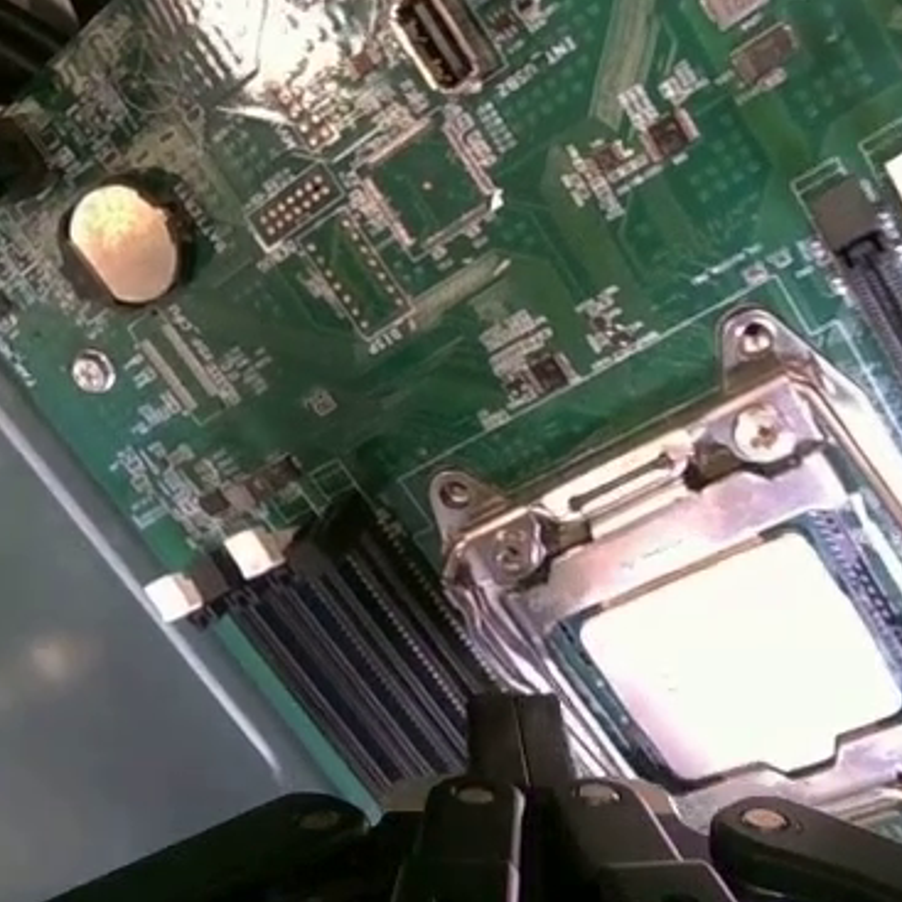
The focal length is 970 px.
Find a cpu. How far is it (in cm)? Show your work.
Pixel: (736, 657)
Edges: (642, 729), (849, 600)
Span in the image = √((849 - 642)² + (729 - 600)²) = 244 px
Actual span ≈ 4.2 cm
Depth = focal length · actual span / span in the image = 970 · 4.2 / 244 = 16.7 cm
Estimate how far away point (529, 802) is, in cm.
11.2
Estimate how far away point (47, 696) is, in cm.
16.2
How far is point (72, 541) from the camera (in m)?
0.181
